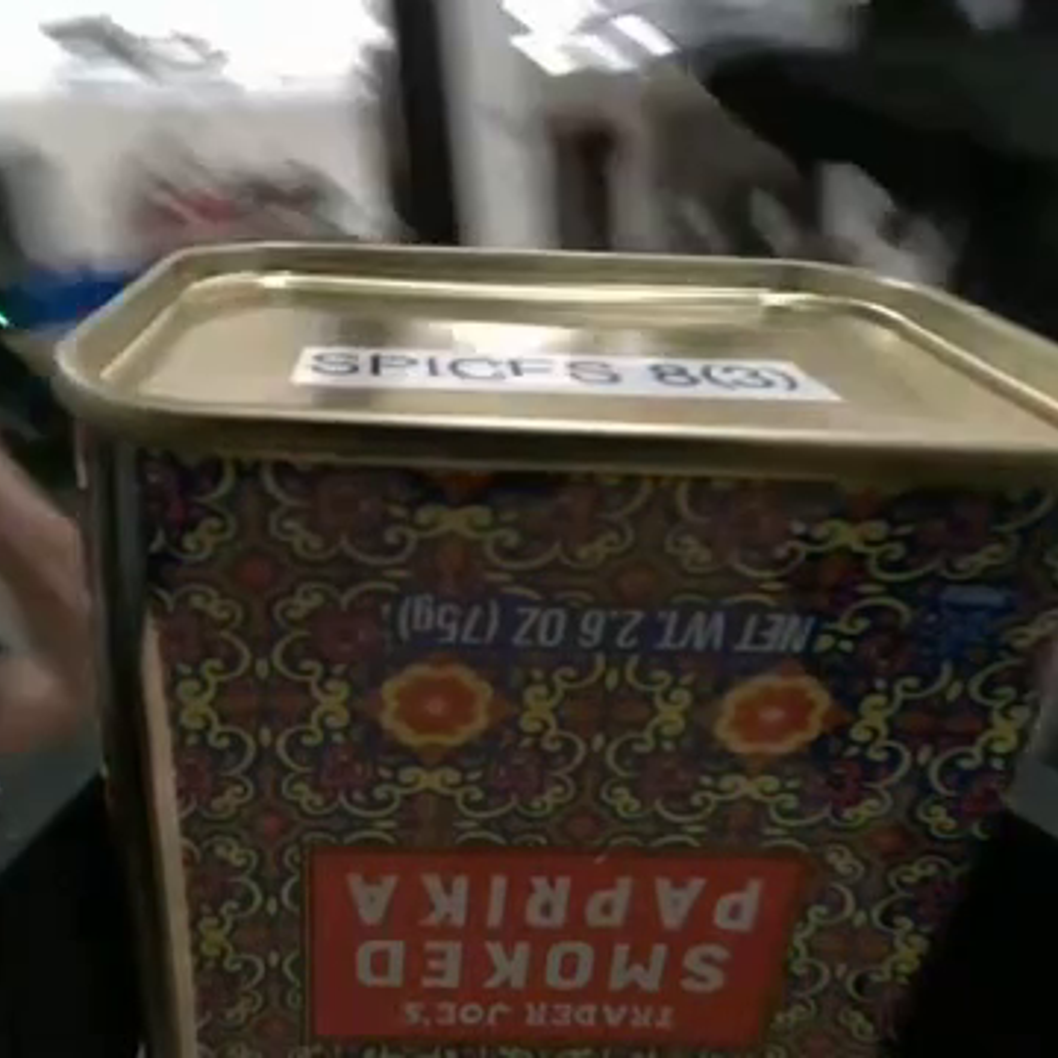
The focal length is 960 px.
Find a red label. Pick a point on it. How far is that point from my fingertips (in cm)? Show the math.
Where the fingertips would meet: at (499, 697), depth: about 10.9 cm
Red label: at (495, 944), depth: about 7.1 cm
Forward = object depth - fingertip depth = 7.1 - 10.9 = -3.8 cm
Right of the fingertips: about -0.4 cm
Down from the fingertips: about 1.2 cm
Total distance = sqrt(forward^2 + right^2 + down^2) = sqrt((-3.8)^2 + (-0.4)^2 + 1.2^2) = 4.0 cm
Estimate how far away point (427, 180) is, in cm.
55.6
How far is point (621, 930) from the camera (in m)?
0.071
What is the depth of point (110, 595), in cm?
6.0
